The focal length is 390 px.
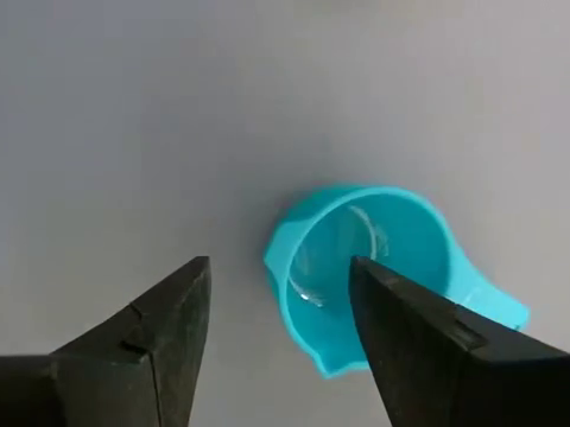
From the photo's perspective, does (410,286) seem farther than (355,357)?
No

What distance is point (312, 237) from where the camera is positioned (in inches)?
7.10

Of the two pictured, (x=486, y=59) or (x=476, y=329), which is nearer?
(x=476, y=329)

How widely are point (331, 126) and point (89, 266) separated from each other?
4.81 inches

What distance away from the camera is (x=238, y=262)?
17.8 centimetres

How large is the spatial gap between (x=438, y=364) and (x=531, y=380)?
0.020 m

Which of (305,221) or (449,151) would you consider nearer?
(305,221)

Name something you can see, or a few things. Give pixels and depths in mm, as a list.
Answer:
- teal cup [416, 247]: 168 mm

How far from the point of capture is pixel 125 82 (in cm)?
14.9

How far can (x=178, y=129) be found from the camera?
15.9cm

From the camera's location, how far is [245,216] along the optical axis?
0.174 m

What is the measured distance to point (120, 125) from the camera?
0.152m

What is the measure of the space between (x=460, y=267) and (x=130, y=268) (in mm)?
140

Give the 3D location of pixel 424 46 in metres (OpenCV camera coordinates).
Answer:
(0.063, -0.076, 0.182)

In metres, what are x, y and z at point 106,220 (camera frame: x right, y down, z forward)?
(-0.075, 0.003, 0.157)

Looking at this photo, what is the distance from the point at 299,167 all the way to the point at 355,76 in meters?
0.047

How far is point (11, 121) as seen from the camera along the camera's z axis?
0.460 feet

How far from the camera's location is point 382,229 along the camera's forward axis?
6.93 inches
